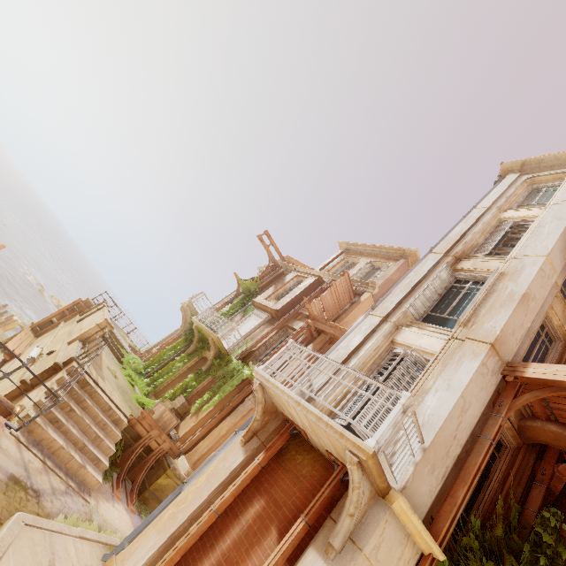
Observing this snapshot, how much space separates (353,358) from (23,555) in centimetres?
700

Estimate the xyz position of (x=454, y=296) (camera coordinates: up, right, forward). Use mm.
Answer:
(-427, 5329, 8812)

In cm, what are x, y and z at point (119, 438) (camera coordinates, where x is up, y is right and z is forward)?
(-488, -513, 889)

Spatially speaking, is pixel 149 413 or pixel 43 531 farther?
pixel 149 413

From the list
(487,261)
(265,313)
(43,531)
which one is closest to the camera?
(43,531)

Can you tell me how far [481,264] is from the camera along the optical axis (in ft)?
30.0

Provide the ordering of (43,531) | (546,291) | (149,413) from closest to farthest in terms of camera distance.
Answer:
1. (43,531)
2. (546,291)
3. (149,413)

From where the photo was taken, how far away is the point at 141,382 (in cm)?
1545

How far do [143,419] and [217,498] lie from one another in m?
5.61

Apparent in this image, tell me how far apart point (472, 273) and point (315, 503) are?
8149mm

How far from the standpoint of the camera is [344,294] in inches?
628

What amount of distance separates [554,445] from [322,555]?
5.41m

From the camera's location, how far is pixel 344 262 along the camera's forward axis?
21.0m

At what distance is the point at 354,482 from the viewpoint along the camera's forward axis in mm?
4207

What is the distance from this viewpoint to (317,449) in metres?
5.97

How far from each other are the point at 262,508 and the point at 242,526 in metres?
0.44

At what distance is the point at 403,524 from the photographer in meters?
4.35

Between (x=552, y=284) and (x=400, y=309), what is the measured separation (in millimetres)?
3980

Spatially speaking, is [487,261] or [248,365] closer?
[487,261]

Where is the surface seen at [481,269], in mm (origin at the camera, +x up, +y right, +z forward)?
(435, 6298, 8977)

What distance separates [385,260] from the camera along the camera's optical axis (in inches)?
738

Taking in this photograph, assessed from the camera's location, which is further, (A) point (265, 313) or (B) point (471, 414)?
(A) point (265, 313)

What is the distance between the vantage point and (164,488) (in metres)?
9.98
